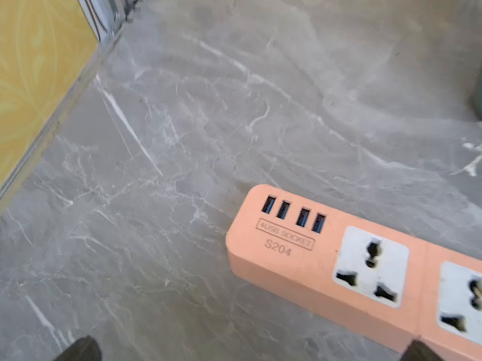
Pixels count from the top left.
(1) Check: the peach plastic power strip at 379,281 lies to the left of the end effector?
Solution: Nope
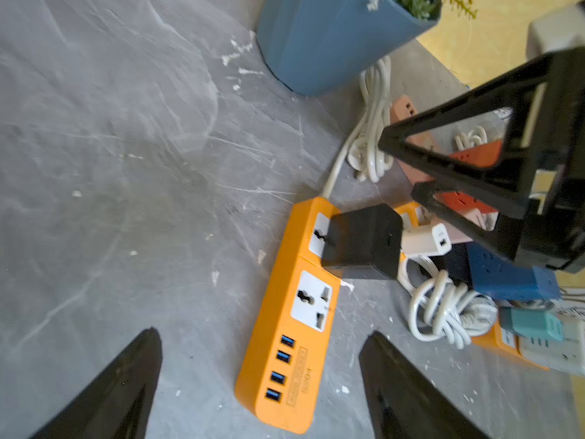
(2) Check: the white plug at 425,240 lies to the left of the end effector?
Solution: Nope
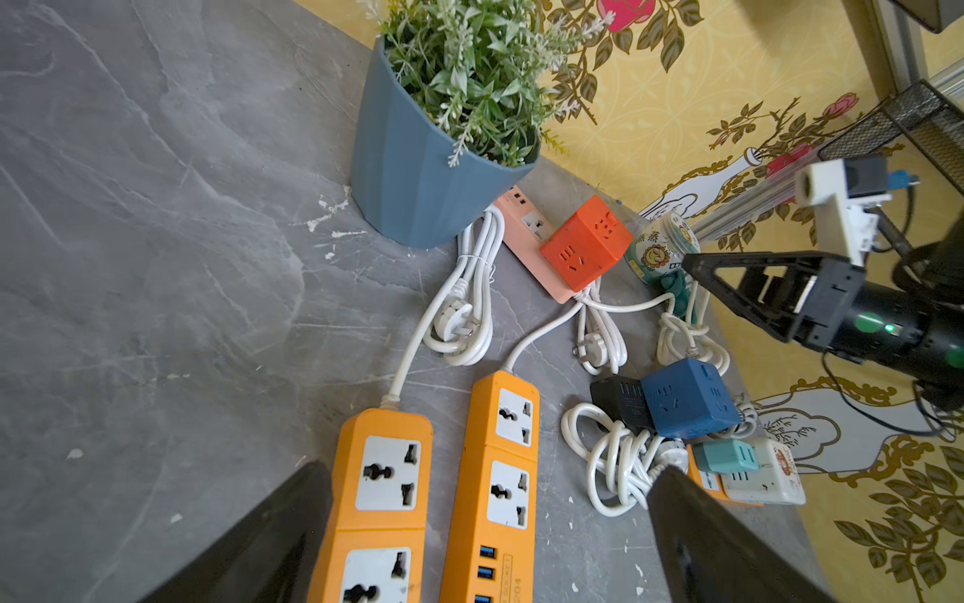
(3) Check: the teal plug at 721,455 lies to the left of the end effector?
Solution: Nope
